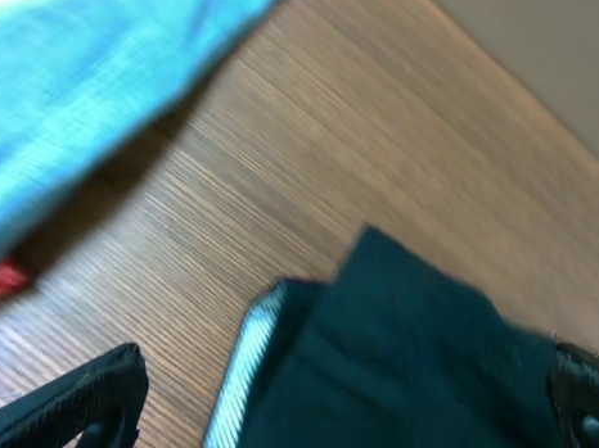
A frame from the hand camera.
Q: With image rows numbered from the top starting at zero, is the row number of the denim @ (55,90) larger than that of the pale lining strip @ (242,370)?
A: no
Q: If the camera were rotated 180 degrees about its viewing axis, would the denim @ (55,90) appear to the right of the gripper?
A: yes
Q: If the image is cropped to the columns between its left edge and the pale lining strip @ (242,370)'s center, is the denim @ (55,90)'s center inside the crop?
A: yes
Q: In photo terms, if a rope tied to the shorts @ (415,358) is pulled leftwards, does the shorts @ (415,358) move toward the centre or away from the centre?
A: toward the centre
